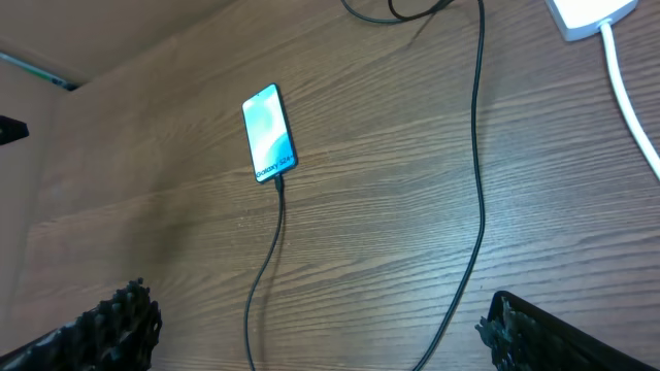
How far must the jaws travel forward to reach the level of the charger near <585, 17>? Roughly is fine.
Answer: approximately 0.31 m
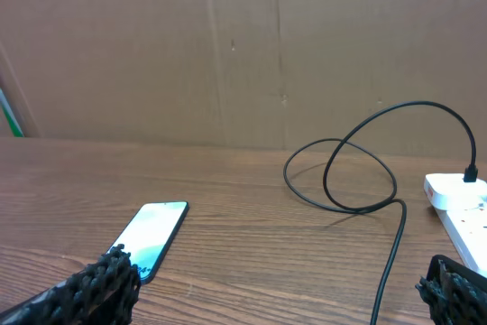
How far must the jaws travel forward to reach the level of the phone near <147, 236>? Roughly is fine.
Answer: approximately 0.24 m
